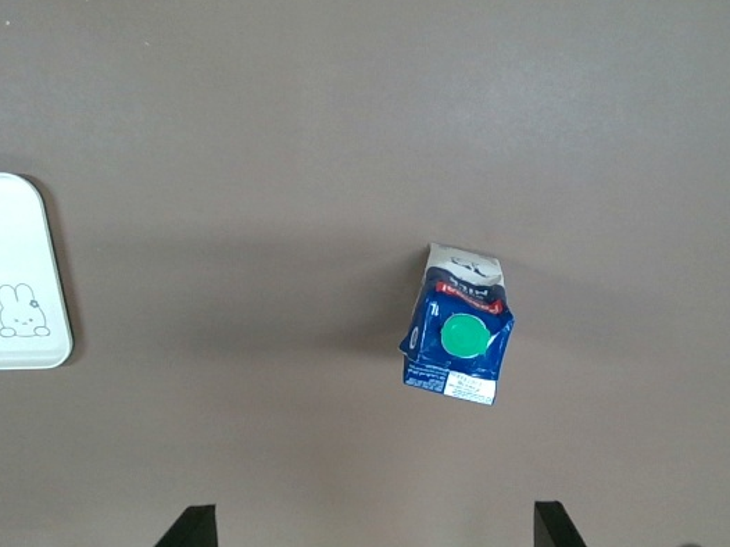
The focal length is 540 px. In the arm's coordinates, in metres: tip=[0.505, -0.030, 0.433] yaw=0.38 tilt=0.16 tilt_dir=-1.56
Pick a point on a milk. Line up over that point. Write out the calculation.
Milk: at (457, 339)
Going straight down, the gripper lands at: (419, 265)
Offset right in the image ≈ 0.033 m
Offset up in the image ≈ -0.020 m
Image right, in the arm's axes = (cos(yaw), sin(yaw)) = (cos(0.38), sin(0.38)) = (0.929, 0.371)
Image up, in the arm's axes = (-sin(yaw), cos(yaw)) = (-0.371, 0.929)
Move = offset right * image right + offset up * image up = 0.033 * (0.929, 0.371) + (-0.020) * (-0.371, 0.929) = (0.038, -0.006) m
Target = tip + move = (0.505, -0.030) + (0.038, -0.006) = (0.543, -0.036) m
Distance to move = sqrt(0.038^2 + (-0.006)^2) = 0.038 m
Lined up before the move (within 0.02 m)? 0.038 >= 0.02, so no
